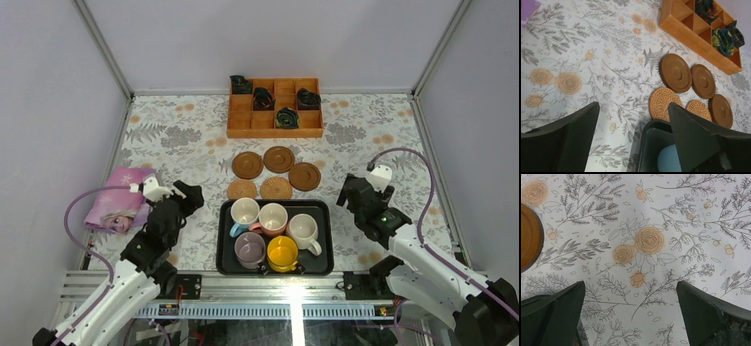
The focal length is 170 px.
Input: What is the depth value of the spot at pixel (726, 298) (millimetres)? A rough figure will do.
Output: 221 mm
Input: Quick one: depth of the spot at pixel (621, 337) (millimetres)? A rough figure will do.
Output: 218 mm
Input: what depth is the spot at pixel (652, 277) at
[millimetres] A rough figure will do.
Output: 226 mm
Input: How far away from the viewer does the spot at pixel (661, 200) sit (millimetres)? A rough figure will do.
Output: 238 mm
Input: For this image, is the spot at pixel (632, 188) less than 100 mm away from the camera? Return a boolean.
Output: false
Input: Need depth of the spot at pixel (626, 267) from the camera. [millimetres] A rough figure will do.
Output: 228 mm
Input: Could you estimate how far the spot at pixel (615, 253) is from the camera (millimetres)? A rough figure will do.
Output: 231 mm
